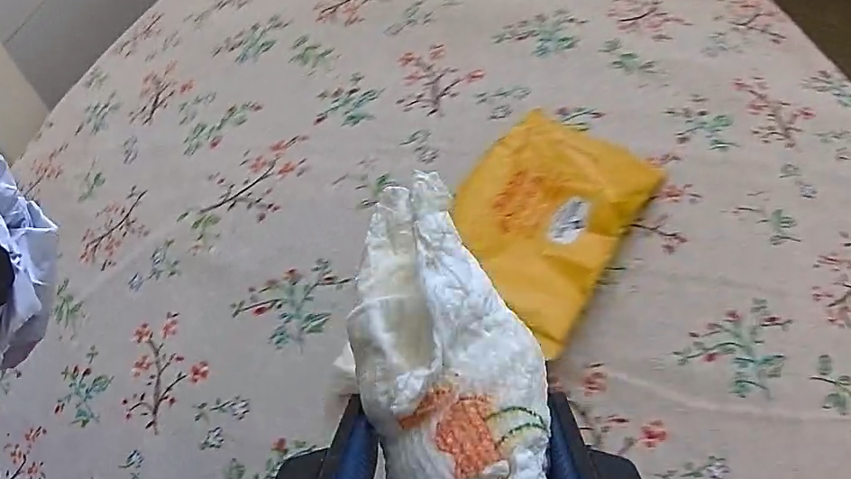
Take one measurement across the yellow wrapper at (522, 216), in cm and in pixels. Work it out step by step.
Physical size ≈ 7.2 cm
Opposite edges: (462, 182), (606, 265)
Size in the image = √((606 - 462)² + (265 - 182)²) = 166 px
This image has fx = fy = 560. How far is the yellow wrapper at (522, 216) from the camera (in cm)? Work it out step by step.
Depth = focal length × physical size / size in the image = 560 × 7.2 / 166 = 24.3 cm
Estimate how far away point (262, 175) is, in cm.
29.0
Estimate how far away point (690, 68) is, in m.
0.299
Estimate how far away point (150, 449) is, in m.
0.219
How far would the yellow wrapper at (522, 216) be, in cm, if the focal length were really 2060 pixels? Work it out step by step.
Depth = focal length × physical size / size in the image = 2060 × 7.2 / 166 = 89.3 cm
